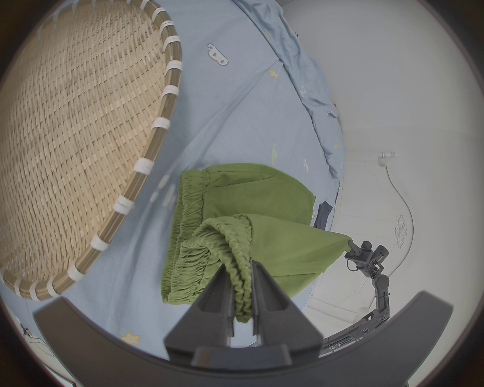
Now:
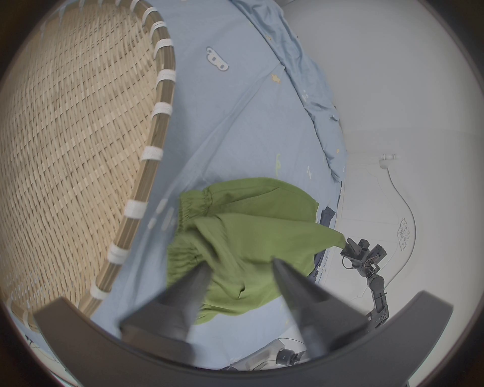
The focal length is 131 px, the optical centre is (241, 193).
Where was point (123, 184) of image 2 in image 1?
[130, 159]
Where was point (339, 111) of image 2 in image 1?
[339, 109]
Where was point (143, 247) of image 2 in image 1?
[144, 221]
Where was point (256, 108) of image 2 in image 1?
[254, 100]
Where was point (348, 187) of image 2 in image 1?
[346, 183]
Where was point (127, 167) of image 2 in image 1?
[134, 144]
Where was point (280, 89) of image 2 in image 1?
[278, 84]
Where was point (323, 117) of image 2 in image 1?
[321, 112]
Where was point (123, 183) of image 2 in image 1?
[130, 158]
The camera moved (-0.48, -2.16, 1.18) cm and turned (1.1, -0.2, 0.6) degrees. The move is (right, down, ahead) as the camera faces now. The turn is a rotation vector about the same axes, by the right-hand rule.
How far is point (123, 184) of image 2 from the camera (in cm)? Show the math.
Match in image 1: (130, 159)
Lens distortion: too large to triangulate
Depth by eye ≈ 8.6 cm
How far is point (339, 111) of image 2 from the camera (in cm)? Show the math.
Match in image 1: (339, 109)
Lens distortion: too large to triangulate
Depth by eye ≈ 110.8 cm
